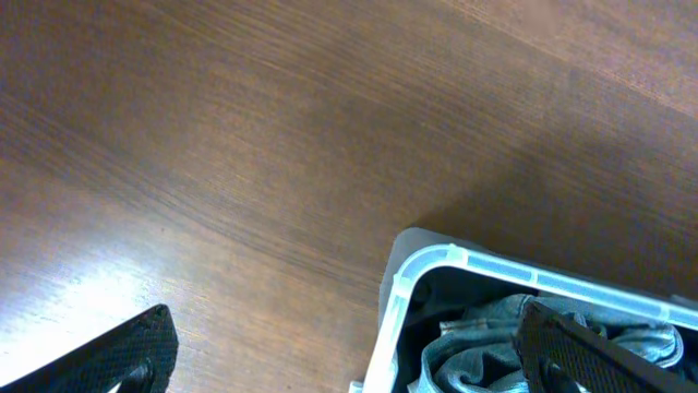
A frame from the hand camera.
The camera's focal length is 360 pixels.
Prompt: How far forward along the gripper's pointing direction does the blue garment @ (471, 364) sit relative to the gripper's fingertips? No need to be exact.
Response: It's 0.07 metres.

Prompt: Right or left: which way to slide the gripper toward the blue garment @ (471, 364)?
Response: Right, no doubt.

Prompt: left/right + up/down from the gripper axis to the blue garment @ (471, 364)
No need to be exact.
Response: It's 0.07 metres right and 0.10 metres down.

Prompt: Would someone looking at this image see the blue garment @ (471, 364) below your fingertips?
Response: Yes.

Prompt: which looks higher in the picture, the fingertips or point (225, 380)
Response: In the picture, the fingertips appear higher than point (225, 380).

